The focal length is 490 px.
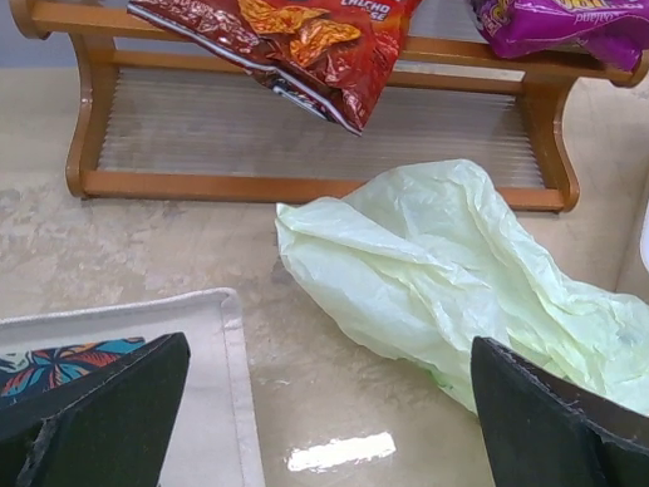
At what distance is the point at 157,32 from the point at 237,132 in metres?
0.176

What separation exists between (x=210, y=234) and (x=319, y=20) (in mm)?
212

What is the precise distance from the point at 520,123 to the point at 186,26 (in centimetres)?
41.5

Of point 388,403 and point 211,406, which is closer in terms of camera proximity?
point 211,406

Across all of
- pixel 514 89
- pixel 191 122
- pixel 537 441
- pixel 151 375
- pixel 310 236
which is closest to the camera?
pixel 537 441

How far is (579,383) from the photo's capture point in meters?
0.355

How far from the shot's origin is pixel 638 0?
0.354 m

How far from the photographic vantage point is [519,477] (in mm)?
100

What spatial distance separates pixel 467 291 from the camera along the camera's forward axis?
30.8cm

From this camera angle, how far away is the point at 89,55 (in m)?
0.469

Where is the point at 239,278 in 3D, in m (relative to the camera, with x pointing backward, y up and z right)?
(-0.441, -0.031, -0.076)

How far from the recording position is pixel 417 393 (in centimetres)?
40.1

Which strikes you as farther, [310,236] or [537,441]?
[310,236]

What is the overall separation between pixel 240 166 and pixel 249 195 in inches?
2.05

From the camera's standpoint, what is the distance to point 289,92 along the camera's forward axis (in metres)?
0.337

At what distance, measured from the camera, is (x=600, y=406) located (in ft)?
0.277

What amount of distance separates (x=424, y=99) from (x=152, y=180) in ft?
1.062

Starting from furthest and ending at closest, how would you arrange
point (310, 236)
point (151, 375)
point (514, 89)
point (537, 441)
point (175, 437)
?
point (514, 89) → point (310, 236) → point (175, 437) → point (151, 375) → point (537, 441)

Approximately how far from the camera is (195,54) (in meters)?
0.558

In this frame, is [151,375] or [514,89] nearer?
[151,375]

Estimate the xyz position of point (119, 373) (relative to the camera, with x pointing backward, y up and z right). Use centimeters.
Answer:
(-11.3, -3.0, -4.7)

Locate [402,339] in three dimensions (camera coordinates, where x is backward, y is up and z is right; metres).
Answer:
(-0.326, -0.065, 0.053)

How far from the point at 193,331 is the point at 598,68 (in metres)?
0.380
